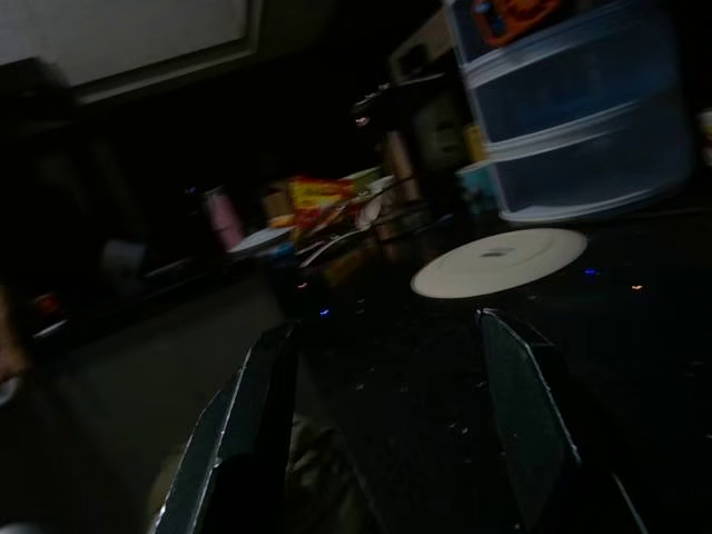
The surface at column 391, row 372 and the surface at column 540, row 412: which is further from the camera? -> the surface at column 391, row 372
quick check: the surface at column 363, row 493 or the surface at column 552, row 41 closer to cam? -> the surface at column 363, row 493
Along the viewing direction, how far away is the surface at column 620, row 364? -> about 267 millimeters
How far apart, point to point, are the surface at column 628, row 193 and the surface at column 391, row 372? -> about 364 millimeters
